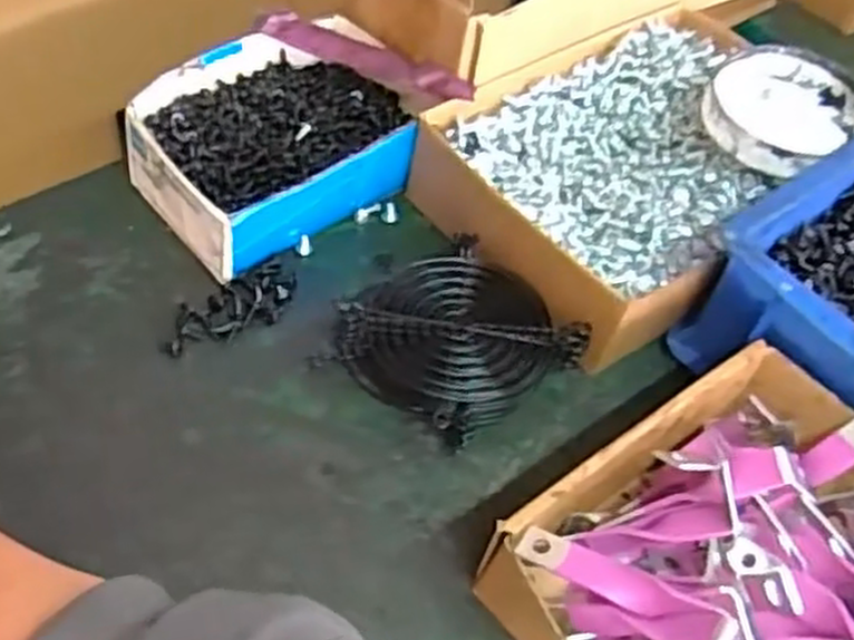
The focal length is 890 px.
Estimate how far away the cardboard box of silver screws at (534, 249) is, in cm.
49.6
